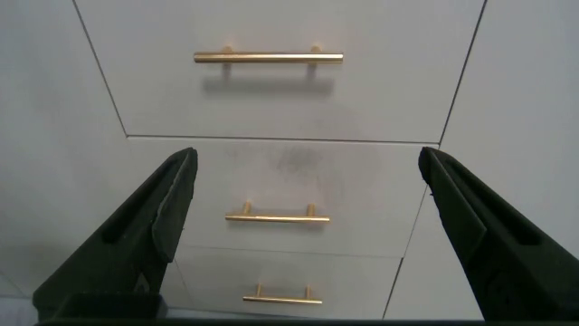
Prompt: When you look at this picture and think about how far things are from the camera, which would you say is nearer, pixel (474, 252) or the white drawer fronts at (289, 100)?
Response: Pixel (474, 252).

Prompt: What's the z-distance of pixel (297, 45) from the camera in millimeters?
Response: 284 millimetres.

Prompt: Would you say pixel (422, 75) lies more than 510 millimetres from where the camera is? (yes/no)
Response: No.

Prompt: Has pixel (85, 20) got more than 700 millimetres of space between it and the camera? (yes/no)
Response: No.

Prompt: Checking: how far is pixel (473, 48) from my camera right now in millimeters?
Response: 277 millimetres.

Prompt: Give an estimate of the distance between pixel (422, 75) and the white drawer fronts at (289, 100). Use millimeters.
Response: 137 millimetres.

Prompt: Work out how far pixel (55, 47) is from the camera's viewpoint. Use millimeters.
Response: 297 millimetres.

